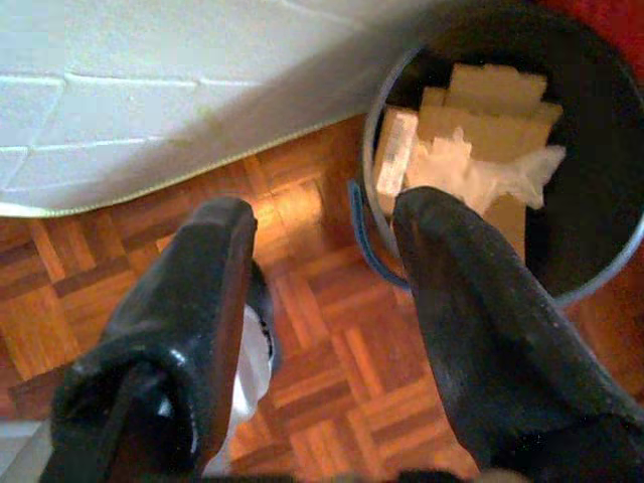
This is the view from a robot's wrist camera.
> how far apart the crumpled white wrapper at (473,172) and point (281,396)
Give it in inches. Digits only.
18.1
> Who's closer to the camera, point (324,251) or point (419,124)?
point (419,124)
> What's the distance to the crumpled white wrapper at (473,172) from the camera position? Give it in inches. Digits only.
19.8
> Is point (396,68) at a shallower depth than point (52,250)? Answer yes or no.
Yes
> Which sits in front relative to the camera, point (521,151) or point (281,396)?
point (521,151)
